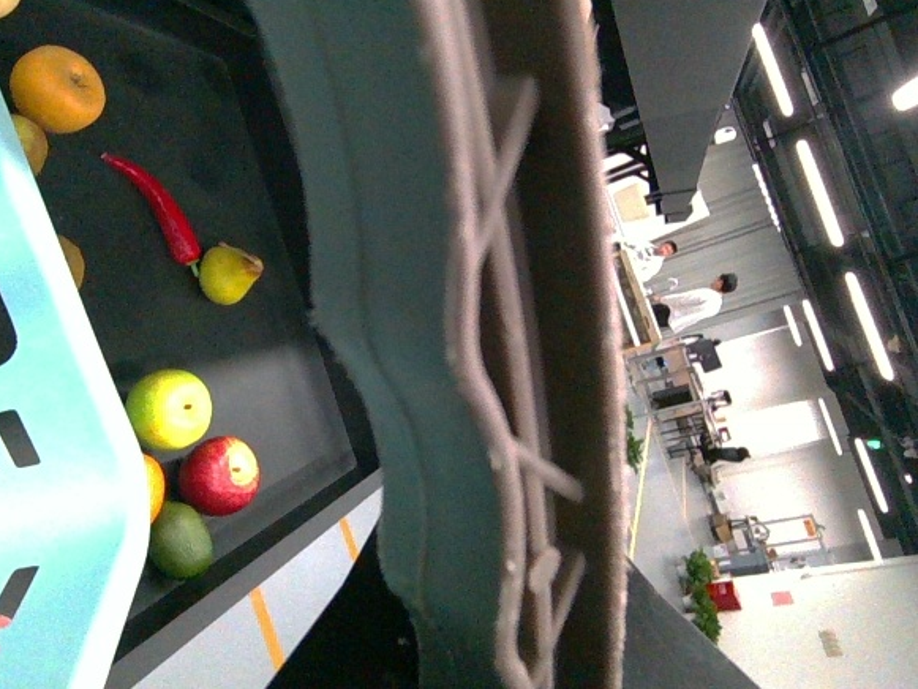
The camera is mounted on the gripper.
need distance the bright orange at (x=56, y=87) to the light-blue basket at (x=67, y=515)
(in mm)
From the bright orange at (x=56, y=87) to the light-blue basket at (x=67, y=515) it is 491 mm.
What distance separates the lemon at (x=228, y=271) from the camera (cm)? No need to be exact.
From where the picture was taken, the lemon at (x=228, y=271) is about 73 cm away.
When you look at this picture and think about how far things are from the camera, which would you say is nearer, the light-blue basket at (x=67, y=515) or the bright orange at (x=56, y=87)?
Of the light-blue basket at (x=67, y=515) and the bright orange at (x=56, y=87), the lower depth value goes to the light-blue basket.
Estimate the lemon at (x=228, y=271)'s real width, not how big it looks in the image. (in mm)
The lemon at (x=228, y=271) is roughly 63 mm across.
